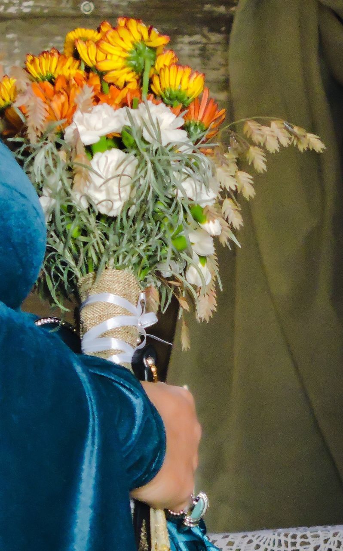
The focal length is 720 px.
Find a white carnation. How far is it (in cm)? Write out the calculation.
Pixel: (111, 180)
Edges: (105, 214), (117, 149)
Apparent size = sqrt((117 - 105)^2 + (214 - 149)^2) = 66 px
Real size ≈ 5.9 cm
Depth = focal length * real size / apparent size = 720 * 5.9 / 66 = 64.4 cm
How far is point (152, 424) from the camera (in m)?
0.599
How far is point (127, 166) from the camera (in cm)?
65.5
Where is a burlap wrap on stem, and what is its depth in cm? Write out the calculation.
Pixel: (106, 309)
Edges: (106, 269), (111, 355)
Apparent size = sqrt((111 - 106)^2 + (355 - 269)^2) = 86 px
Real size ≈ 8.2 cm
Depth = focal length * real size / apparent size = 720 * 8.2 / 86 = 68.7 cm
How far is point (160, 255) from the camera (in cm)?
68.8
